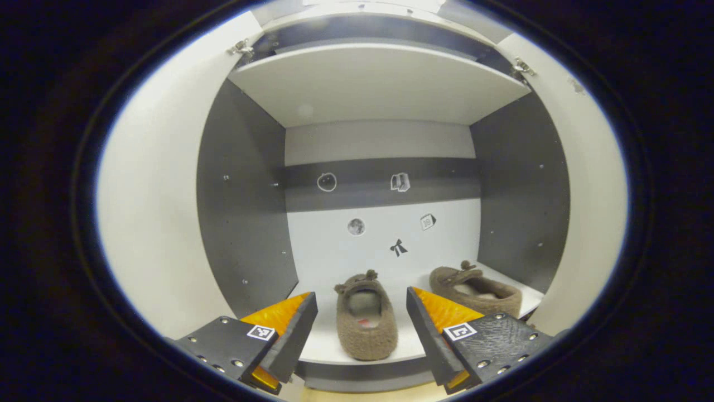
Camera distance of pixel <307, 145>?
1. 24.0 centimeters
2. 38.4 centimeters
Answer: 2
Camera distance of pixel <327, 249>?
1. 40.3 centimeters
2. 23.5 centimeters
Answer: 1
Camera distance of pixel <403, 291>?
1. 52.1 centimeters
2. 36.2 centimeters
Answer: 2
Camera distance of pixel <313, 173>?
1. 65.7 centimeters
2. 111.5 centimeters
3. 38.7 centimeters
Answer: 3
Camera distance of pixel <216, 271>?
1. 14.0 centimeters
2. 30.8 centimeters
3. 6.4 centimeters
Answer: 1
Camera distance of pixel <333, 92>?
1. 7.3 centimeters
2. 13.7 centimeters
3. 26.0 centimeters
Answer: 3
